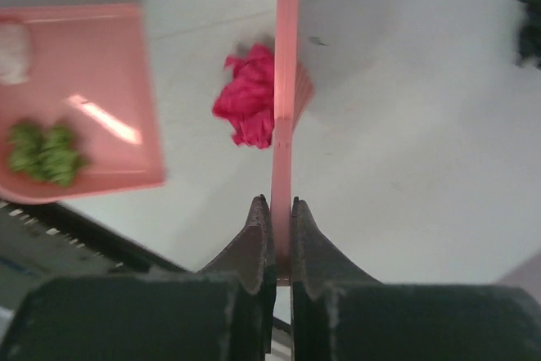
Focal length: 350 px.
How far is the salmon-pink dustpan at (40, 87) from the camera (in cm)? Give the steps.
True size ≈ 14.1 cm
Edge pixels: (30, 8), (56, 200)
Apparent size = √((56 - 30)² + (200 - 8)²) = 194 px
Distance = focal length · true size / apparent size = 350 · 14.1 / 194 = 25.4 cm
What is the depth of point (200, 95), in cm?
28.0
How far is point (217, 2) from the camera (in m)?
0.250
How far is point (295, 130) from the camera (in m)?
0.303
